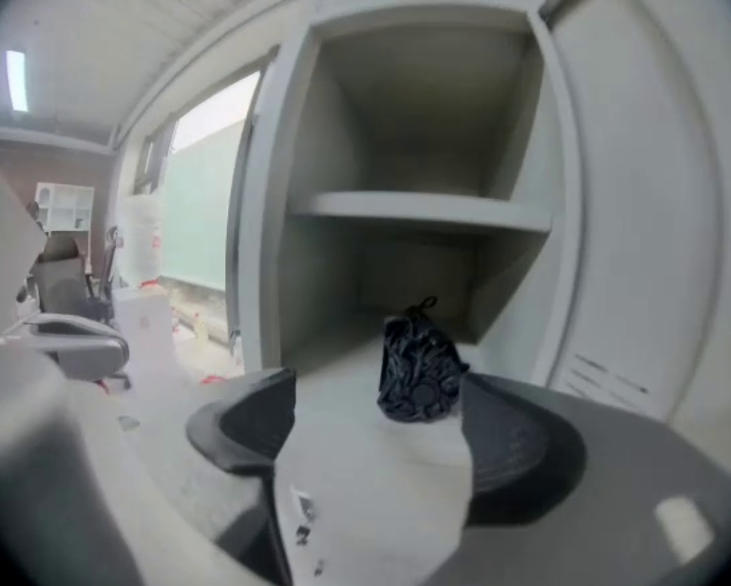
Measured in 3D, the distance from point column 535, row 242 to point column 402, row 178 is forty centimetres.
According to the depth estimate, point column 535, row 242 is seventeen centimetres from the camera.
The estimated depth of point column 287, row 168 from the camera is seventeen centimetres.
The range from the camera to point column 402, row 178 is forty-eight centimetres.
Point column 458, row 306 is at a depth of fifty-one centimetres.
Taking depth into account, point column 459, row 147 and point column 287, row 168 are forty-four centimetres apart.
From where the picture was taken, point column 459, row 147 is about thirty-nine centimetres away.
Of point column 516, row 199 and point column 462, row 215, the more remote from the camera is point column 516, row 199.
